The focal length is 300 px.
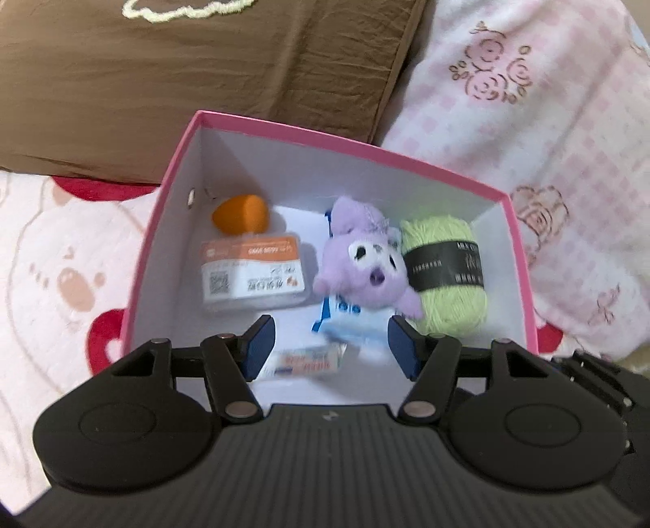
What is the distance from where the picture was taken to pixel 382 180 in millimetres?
250

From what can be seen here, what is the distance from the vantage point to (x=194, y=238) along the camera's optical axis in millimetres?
256

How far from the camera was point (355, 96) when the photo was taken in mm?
225

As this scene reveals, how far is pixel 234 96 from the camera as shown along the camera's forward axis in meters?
0.205

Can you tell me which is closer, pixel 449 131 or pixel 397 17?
pixel 397 17

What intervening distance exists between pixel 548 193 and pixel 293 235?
0.270 metres

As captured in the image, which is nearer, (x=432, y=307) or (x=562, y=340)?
(x=432, y=307)

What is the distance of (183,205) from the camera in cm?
21.0

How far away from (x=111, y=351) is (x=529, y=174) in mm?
420

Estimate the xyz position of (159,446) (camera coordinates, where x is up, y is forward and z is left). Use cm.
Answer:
(-3.8, 4.3, 3.3)

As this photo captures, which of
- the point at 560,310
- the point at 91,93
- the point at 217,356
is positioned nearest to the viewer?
the point at 217,356

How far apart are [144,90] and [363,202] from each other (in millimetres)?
224

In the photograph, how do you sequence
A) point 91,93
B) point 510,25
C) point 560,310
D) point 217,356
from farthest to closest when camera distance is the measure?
point 560,310
point 91,93
point 510,25
point 217,356

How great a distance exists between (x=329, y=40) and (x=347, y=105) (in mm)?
58

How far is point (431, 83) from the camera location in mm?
237

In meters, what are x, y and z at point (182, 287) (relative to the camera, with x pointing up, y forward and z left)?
(-0.031, 0.235, 0.123)

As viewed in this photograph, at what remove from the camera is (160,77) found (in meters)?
0.190

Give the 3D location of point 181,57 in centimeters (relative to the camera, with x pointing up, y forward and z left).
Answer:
(15.4, 18.4, 11.7)

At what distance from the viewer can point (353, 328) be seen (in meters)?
0.247

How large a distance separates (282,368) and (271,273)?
74 millimetres

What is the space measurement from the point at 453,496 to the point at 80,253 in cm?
31.5

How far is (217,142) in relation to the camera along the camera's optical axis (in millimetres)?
212

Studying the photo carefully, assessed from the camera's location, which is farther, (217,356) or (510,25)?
(510,25)
